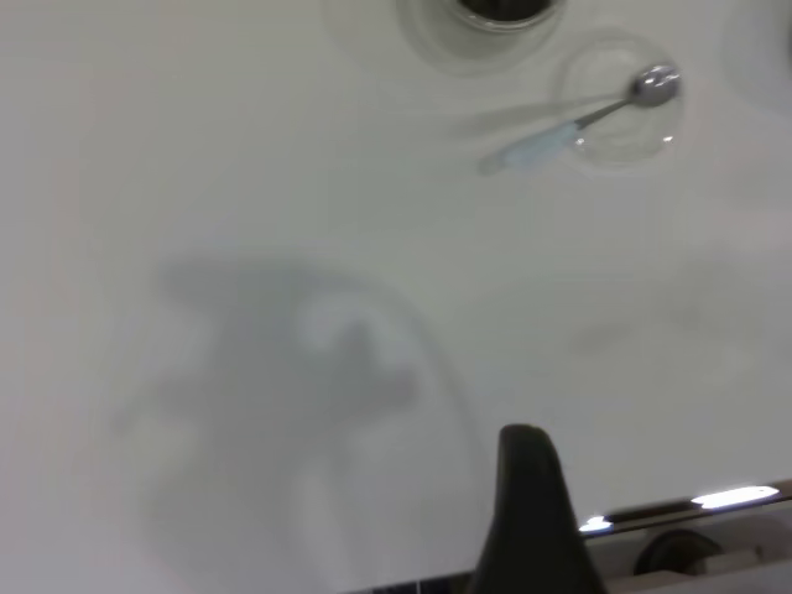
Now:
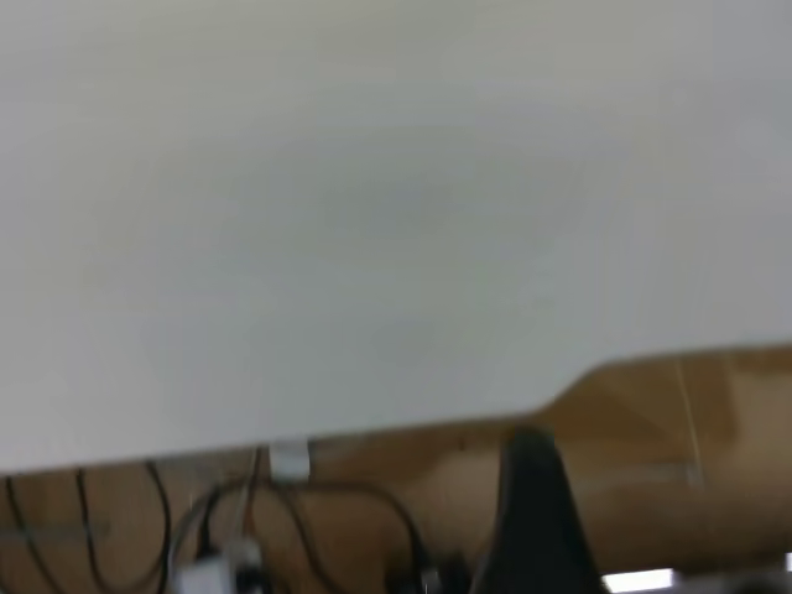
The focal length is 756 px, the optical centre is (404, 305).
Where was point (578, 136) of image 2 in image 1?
[589, 316]
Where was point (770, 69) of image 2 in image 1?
[756, 250]
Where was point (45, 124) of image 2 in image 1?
[83, 319]
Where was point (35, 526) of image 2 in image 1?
out of view
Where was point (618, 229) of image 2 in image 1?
[622, 401]
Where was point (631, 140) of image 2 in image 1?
[635, 319]
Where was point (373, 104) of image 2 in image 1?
[404, 289]
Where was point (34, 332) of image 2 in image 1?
[101, 525]
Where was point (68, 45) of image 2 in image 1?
[95, 233]
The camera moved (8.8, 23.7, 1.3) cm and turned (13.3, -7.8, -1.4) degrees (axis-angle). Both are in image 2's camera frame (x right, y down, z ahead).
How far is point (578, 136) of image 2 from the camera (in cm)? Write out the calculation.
Same point in image 1: (589, 316)
Lens distortion: small
Corrected for the turn = (589, 316) rotated by (-13.3, 7.8, 1.4) degrees = (709, 507)
Disparity in y = 507 − 136 = 371 px
Pixels from centre = 507 − 305 = 202 px
Depth = (focal length × move down − pixels from centre × move ahead) ÷ disparity = (756 × 23.7 − 202 × 1.3) ÷ 371 = (17917.2 − 262.6) ÷ 371 = 17654.6 ÷ 371 = 47.6 cm
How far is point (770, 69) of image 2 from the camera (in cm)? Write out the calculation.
Same point in image 1: (756, 250)
Lens distortion: small
Corrected for the turn = (756, 250) rotated by (-13.3, 7.8, 1.4) degrees = (895, 440)
Disparity in y = 440 − 69 = 371 px
Pixels from centre = 440 − 305 = 135 px
Depth = (focal length × move down − pixels from centre × move ahead) ÷ disparity = (756 × 23.7 − 135 × 1.3) ÷ 371 = (17917.2 − 175.5) ÷ 371 = 17741.7 ÷ 371 = 47.8 cm
